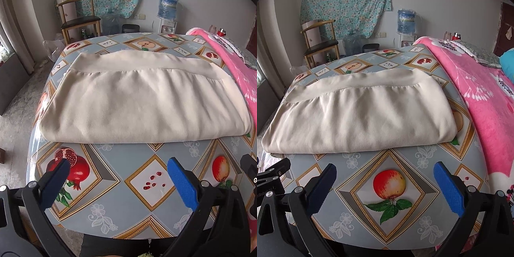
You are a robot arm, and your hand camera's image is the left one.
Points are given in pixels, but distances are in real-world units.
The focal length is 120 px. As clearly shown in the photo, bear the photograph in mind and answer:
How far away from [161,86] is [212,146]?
163 mm

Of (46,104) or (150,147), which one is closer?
(150,147)

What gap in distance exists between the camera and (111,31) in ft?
4.185

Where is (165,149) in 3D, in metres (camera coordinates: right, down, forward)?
(0.065, 0.037, 0.203)

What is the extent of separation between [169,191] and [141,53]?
31.7 centimetres

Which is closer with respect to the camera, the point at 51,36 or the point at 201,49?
the point at 201,49

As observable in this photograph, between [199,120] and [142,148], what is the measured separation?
4.42 inches

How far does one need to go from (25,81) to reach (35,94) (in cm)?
35.4

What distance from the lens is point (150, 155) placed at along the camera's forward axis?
0.651ft

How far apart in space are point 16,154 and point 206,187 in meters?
1.063

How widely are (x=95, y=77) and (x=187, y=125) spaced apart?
205mm

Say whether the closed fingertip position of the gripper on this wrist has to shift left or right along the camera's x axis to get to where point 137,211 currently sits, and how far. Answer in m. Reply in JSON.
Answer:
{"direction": "right", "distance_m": 0.026}

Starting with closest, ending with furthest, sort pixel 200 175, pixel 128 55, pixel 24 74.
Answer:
pixel 200 175 → pixel 128 55 → pixel 24 74

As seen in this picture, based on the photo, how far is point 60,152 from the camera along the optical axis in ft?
0.632

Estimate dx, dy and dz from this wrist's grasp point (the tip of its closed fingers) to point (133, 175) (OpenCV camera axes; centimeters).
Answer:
(1.9, 4.2, 5.1)

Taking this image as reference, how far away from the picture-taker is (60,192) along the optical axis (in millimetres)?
160

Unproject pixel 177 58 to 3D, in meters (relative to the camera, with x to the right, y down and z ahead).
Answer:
(0.137, -0.190, 0.276)

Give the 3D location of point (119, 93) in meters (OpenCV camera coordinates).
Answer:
(-0.015, -0.065, 0.218)

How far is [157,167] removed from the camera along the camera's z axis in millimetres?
189

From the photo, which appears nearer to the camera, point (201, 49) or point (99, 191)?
point (99, 191)

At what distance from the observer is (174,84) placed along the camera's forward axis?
0.221 metres

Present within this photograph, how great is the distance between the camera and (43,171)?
0.568 feet

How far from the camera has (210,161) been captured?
0.636ft

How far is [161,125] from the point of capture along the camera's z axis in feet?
0.626

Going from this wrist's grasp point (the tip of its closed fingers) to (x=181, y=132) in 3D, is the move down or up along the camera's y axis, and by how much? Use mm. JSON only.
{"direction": "up", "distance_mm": 25}

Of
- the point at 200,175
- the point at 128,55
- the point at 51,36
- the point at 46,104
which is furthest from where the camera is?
the point at 51,36

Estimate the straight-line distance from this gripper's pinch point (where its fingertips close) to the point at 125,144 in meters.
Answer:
0.075
